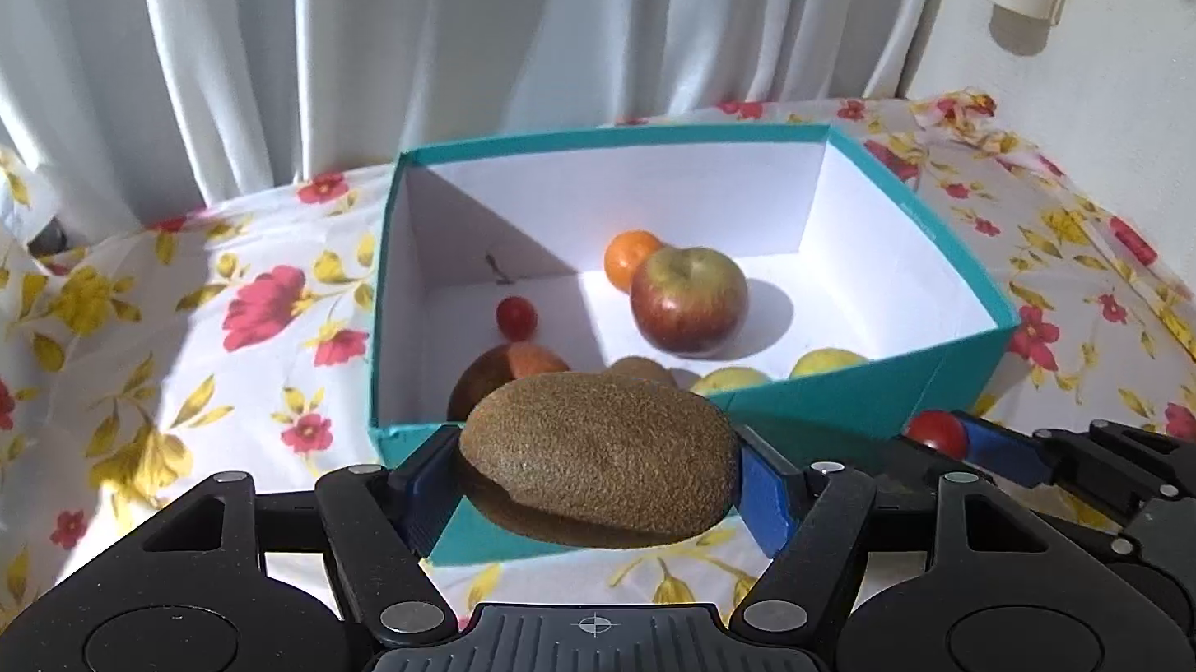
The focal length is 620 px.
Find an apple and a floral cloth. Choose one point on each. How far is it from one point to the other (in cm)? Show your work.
Apple: pixel (687, 300), depth ≈ 33.3 cm
Floral cloth: pixel (179, 339), depth ≈ 37.2 cm
Difference in the image plane ≈ 35.0 cm
Depth difference = 37.2 - 33.3 = 3.9 cm
Straight-line distance = √(difference in the image plane² + depth difference²) = √(35.0² + 3.9²) = 35.2 cm
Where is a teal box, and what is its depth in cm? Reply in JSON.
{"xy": [880, 396], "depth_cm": 23.9}
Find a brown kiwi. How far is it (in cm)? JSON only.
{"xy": [600, 459], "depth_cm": 11.5}
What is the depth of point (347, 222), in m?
0.477
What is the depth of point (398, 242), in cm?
32.6
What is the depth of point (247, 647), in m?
0.051
